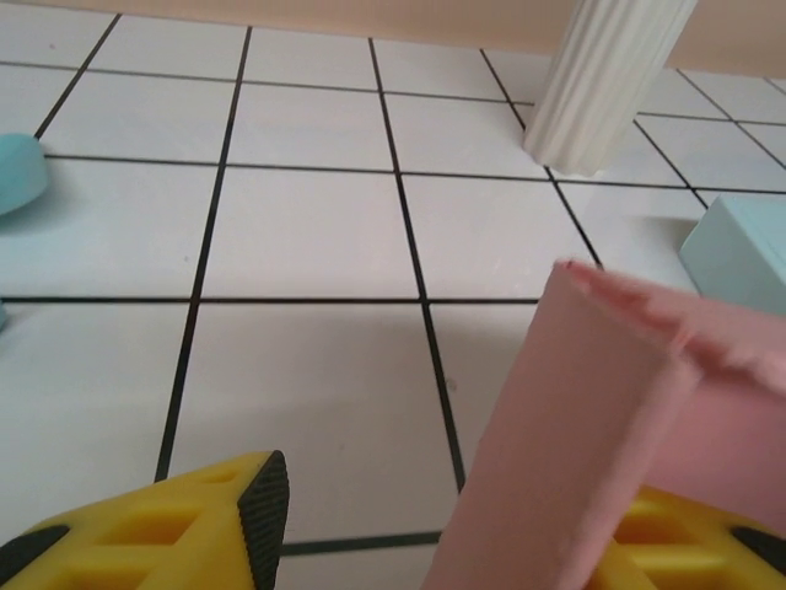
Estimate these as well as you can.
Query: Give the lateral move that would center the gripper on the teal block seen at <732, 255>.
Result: Just about 6.3 in right.
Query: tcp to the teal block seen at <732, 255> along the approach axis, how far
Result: Around 5.8 in forward.
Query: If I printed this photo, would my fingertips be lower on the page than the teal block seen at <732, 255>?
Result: Yes.
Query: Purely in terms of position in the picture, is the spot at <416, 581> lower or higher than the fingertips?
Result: In the picture, the spot at <416, 581> appears lower than the fingertips.
